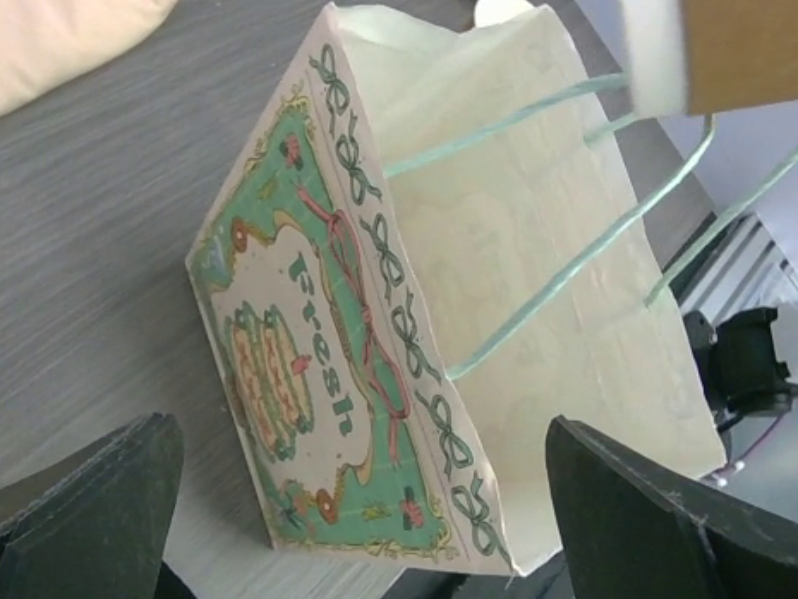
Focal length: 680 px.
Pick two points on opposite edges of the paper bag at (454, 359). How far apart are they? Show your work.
True size ≈ 20.5 cm
Edges: (343, 8), (521, 572)
Size in pixels = sqrt((521 - 343)^2 + (572 - 8)^2) = 591 px
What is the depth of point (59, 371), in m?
0.416
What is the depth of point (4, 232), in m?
0.421
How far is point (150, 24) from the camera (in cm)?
49.3
